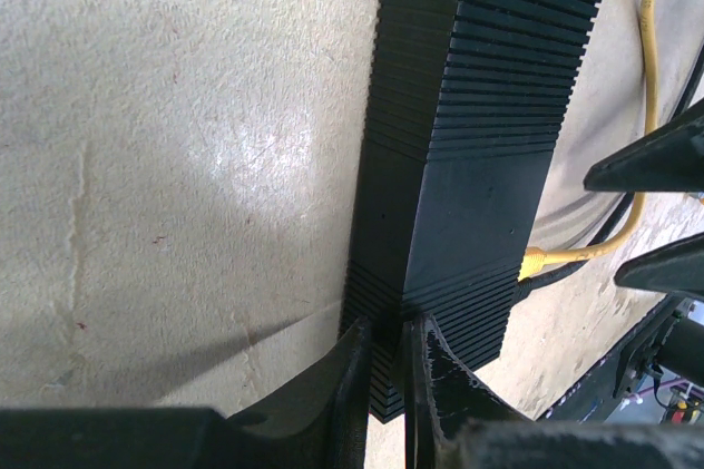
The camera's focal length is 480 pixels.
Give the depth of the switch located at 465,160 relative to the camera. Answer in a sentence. It's about 13.4 centimeters away.
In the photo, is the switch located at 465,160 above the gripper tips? Yes.
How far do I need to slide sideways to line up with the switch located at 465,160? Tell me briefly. Just about 2.0 centimeters right.
